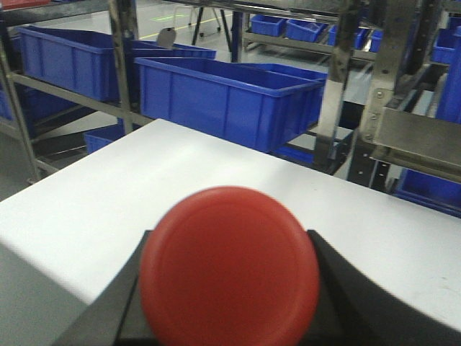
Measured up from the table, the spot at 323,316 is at 13.9in.
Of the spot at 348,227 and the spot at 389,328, the spot at 348,227 is lower.
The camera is 16.9in above the table.
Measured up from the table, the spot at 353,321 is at 14.2in.
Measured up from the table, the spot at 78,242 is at 0.0in.
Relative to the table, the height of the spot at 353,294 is 14.3in.
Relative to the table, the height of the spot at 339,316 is 13.9in.
